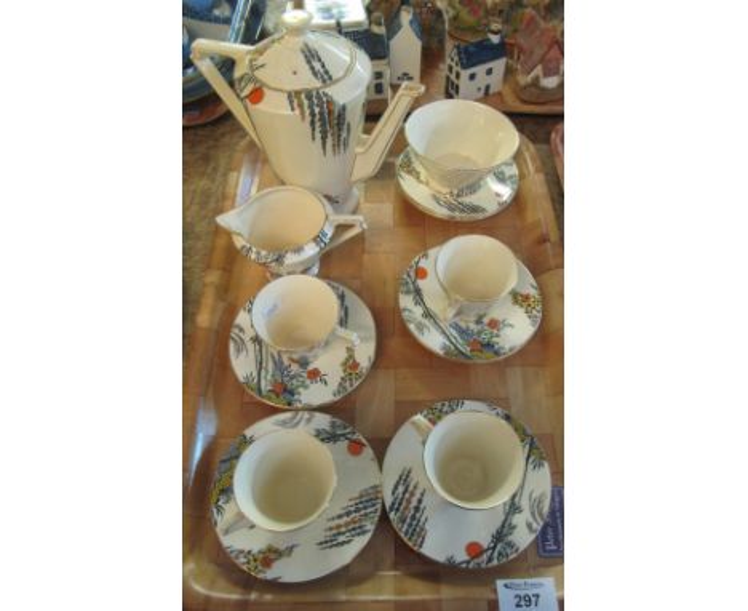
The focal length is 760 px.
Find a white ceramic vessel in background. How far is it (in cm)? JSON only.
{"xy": [307, 106], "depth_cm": 58.3}
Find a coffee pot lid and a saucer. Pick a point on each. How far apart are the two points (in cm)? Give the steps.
Coffee pot lid: pixel (301, 56), depth ≈ 57.9 cm
Saucer: pixel (322, 531), depth ≈ 55.3 cm
Gap in the image plane ≈ 35.3 cm
Depth gap = 57.9 - 55.3 = 2.6 cm
Distance = √(gap in the image plane² + depth gap²) = √(35.3² + 2.6²) = 35.4 cm
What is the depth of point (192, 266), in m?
0.813
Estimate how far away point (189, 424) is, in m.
0.616
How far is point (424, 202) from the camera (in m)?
0.726
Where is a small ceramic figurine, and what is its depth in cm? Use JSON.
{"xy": [539, 59], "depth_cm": 85.2}
